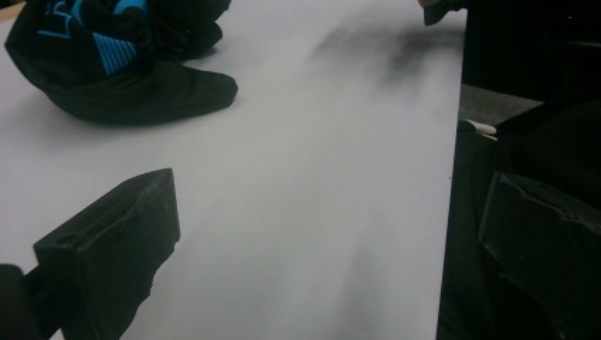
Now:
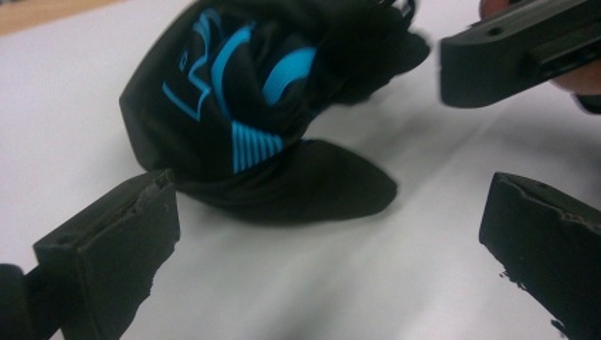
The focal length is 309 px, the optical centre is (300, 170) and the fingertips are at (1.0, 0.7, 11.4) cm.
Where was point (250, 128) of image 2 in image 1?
[107, 35]
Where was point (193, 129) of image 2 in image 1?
[67, 48]
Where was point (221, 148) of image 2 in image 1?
[91, 54]
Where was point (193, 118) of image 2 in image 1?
[65, 38]
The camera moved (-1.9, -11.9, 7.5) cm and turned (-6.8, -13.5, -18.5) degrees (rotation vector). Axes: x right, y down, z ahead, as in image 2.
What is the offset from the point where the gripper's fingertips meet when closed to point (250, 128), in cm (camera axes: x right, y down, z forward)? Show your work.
Match in image 1: (107, 35)
Lens distortion: small
With the camera's turn undone = (107, 35) rotated by (6.8, 13.5, 18.5) degrees = (241, -38)
Shift in y = -38 - 128 = -166 px
Pixels from centre = -38 - 170 = -208 px
Depth = (focal length × move down - pixels from centre × move ahead) / shift = (309 × (-11.9) - (-208) × 7.5) / (-166) = (-3677.1 - (-1560)) / (-166) = -2117.1 / (-166) = 12.8 cm
Right of the camera = (x - centre x) × depth / focal length = (250 - 300) × 12.8 / 309 = -2.1 cm
Down from the camera = (y - centre y) × depth / focal length = (128 - 170) × 12.8 / 309 = -1.7 cm
Offset = (right, down, depth) - fingertips = (-2.1, -1.7, 12.8) - (1.0, 0.7, 11.4) = (-3.1, -2.4, 1.4) cm
Between the fingers? no
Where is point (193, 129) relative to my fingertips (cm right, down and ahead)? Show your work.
Match in image 1: (67, 48)
Lens distortion: small
With the camera's turn undone = (67, 48) rotated by (6.8, 13.5, 18.5) degrees = (205, -32)
Shift in y = -32 - 129 = -161 px
Pixels from centre = -32 - 170 = -202 px
Depth = (focal length × move down - pixels from centre × move ahead) / shift = (309 × (-11.9) - (-202) × 7.5) / (-161) = (-3677.1 - (-1515)) / (-161) = -2162.1 / (-161) = 13.4 cm
Right of the camera = (x - centre x) × depth / focal length = (193 - 300) × 13.4 / 309 = -4.6 cm
Down from the camera = (y - centre y) × depth / focal length = (129 - 170) × 13.4 / 309 = -1.8 cm
Offset = (right, down, depth) - fingertips = (-4.6, -1.8, 13.4) - (1.0, 0.7, 11.4) = (-5.6, -2.5, 2.0) cm
Between the fingers? no
